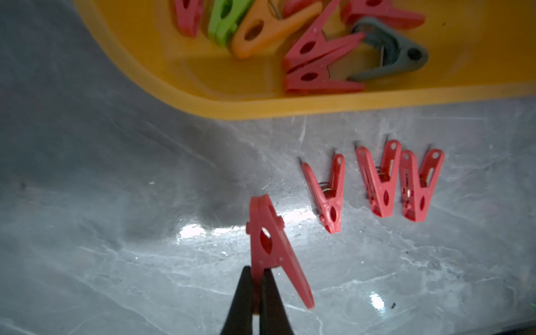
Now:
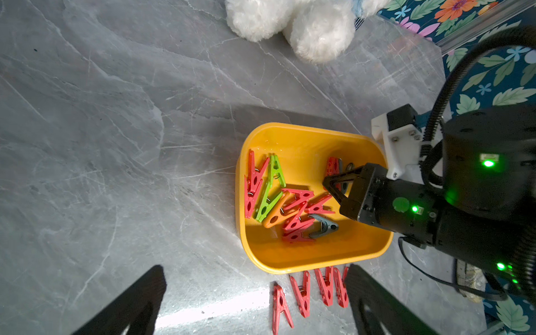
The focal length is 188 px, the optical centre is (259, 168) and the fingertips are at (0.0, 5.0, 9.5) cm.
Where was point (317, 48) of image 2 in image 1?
out of view
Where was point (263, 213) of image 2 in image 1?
[226, 16]
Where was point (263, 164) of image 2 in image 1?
out of view
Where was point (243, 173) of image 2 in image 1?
out of view
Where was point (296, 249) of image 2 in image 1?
[310, 99]
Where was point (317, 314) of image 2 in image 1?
[358, 229]
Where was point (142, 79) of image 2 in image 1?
out of view
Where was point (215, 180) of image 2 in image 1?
out of view
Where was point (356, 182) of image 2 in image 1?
out of view
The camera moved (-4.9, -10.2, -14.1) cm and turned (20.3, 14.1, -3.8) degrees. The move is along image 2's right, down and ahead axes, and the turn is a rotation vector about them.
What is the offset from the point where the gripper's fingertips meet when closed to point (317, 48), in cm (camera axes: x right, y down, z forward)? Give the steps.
In image 1: out of view, so can't triangulate
Depth by eye ≈ 22.5 cm
Right of the camera ≈ 7.0 cm
Down from the camera ≈ -13.5 cm
Offset = (right, down, depth) - fingertips = (7.0, -13.5, 22.5) - (0.0, 5.0, 9.5) = (7.0, -18.5, 13.0) cm
Is that point where the fingertips would close? no
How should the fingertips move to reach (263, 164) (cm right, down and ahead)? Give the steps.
In image 1: out of view, so can't triangulate
Depth by eye ≈ 27.9 cm
Right of the camera = (x - centre x) * depth / focal length = (263 - 259) * 27.9 / 188 = 0.6 cm
Down from the camera = (y - centre y) * depth / focal length = (164 - 168) * 27.9 / 188 = -0.6 cm
Offset = (right, down, depth) - fingertips = (0.6, -0.6, 27.9) - (0.0, 5.0, 9.5) = (0.6, -5.6, 18.4) cm
Is that point where the fingertips would close? no
